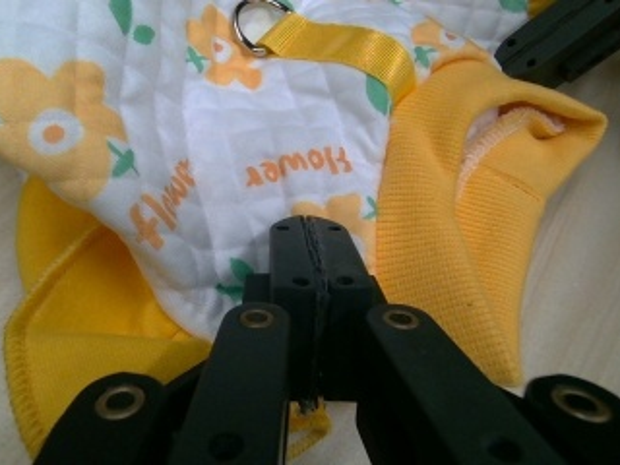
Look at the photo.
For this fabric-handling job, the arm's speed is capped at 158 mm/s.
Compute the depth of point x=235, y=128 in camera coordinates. Approx. 11.0 centimetres.
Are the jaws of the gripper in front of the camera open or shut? The gripper's jaws look closed, with the two tips pressed together.
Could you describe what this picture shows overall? A black gripper reaches over a white quilted fabric item printed with orange flowers, green leaves and lettering. The item has yellow fabric parts, a ribbed yellow-orange band and a strap holding a metal ring. It lies on a pale surface, and part of another black mechanical piece shows at the upper right.
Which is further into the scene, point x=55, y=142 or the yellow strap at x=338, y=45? The yellow strap at x=338, y=45.
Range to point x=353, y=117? Approx. 10.9 centimetres.
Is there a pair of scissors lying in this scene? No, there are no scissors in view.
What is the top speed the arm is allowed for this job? 158 mm/s
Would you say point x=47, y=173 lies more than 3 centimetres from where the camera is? Yes.
